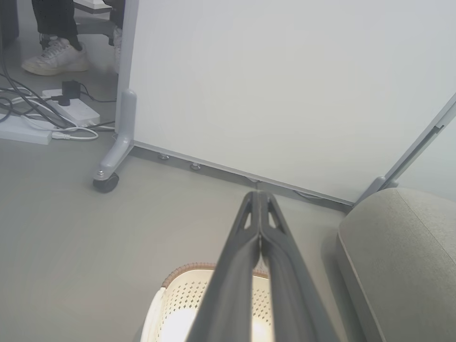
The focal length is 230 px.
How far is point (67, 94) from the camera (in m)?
0.808
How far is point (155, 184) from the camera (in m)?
0.684
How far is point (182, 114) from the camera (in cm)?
66.9
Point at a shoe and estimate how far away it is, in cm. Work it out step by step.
Pixel: (61, 60)
Edges: (24, 60), (86, 52)
Apparent size = sqrt((86 - 24)**2 + (60 - 52)**2) = 63 px
True size ~ 24.4 cm
Distance from the camera = focal length * true size / apparent size = 230 * 24.4 / 63 = 89.1 cm
